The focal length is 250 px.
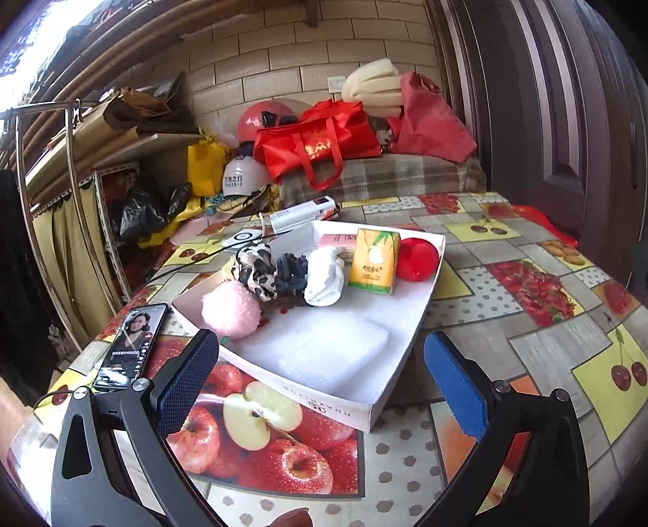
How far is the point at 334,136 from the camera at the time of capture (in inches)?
27.35

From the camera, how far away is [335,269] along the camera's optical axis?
27.3cm

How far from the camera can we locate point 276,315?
11.05 inches

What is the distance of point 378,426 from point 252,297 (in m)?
0.176

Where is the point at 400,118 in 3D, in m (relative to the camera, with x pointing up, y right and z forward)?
(0.560, 0.301, 0.796)

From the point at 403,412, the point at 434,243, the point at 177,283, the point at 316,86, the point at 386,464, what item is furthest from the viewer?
the point at 316,86

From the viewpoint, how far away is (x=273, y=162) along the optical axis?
2.497 feet

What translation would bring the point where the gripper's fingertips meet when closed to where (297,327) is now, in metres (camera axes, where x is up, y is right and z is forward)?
(-0.031, -0.025, 0.129)

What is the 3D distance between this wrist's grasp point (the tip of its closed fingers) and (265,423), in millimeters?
102

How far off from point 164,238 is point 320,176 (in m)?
0.725

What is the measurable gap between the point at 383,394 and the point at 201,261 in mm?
431

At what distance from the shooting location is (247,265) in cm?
26.0

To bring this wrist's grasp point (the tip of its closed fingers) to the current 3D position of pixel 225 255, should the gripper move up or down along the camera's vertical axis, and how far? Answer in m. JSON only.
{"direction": "up", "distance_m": 0.056}

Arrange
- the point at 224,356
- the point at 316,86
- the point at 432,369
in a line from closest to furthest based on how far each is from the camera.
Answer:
the point at 432,369 → the point at 224,356 → the point at 316,86

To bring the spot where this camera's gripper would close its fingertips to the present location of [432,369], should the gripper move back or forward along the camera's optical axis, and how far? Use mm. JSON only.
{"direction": "back", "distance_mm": 34}

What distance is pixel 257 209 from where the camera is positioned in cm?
86.7

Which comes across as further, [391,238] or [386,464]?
[391,238]

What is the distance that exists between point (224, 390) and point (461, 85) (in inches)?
45.77

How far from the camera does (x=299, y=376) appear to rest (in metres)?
0.201

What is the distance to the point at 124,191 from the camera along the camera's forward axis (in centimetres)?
83.6

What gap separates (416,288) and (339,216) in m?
0.346

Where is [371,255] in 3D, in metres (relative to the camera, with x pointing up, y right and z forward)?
(0.012, 0.058, 0.287)

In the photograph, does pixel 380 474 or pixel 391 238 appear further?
pixel 391 238

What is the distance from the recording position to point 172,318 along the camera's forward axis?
0.970ft

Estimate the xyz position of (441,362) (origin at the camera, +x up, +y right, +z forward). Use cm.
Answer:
(-4.0, 5.0, 9.0)

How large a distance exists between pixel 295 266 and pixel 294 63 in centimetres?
107.9

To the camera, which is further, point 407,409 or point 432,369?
point 407,409
